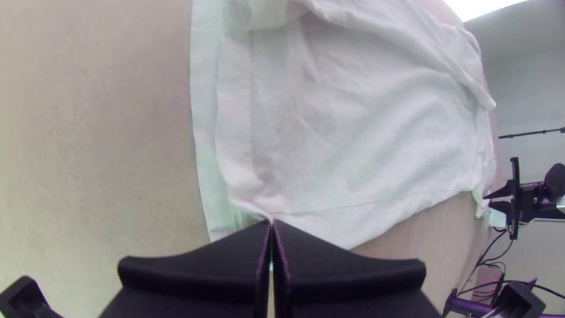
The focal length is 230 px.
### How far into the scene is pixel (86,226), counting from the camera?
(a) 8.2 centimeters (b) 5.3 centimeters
(a) 8.2 centimeters

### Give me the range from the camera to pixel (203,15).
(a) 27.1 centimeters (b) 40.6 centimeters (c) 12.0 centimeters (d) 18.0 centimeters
(c) 12.0 centimeters

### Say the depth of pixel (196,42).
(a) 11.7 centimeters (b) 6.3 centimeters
(a) 11.7 centimeters

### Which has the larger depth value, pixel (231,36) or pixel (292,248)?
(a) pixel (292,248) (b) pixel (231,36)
(b) pixel (231,36)

